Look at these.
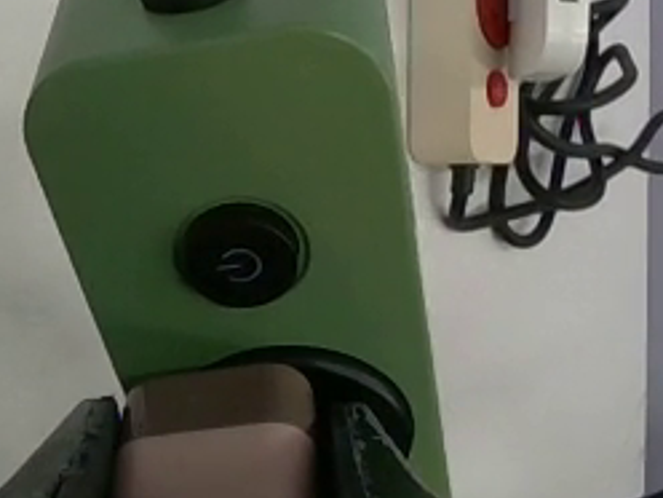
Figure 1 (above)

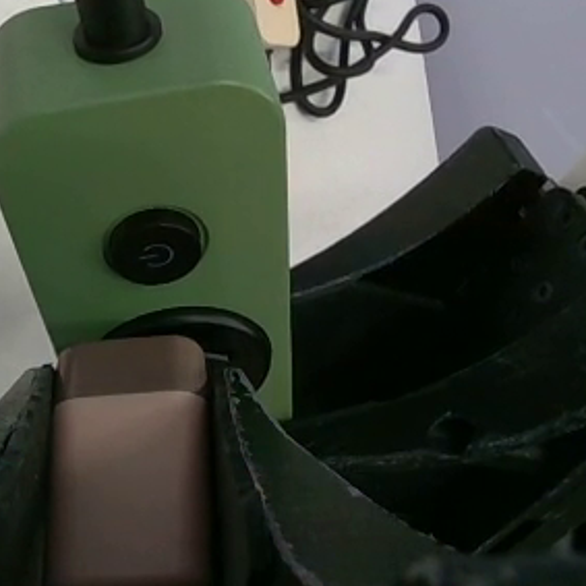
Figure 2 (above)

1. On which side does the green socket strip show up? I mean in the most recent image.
left
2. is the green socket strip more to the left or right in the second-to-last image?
left
